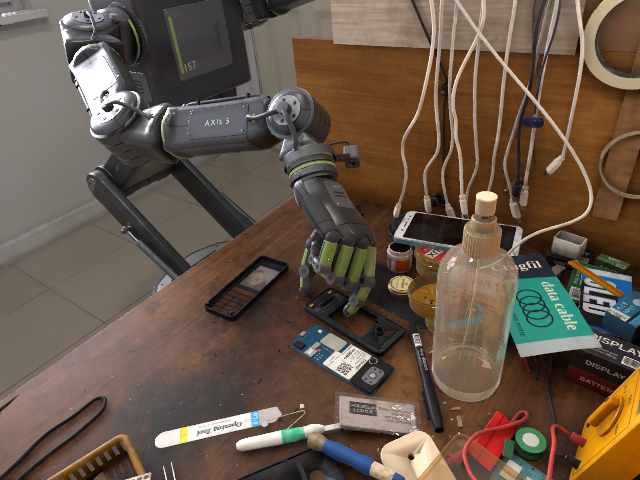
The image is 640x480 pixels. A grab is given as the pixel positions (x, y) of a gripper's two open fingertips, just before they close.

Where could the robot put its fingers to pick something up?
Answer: [[228, 280], [271, 295]]

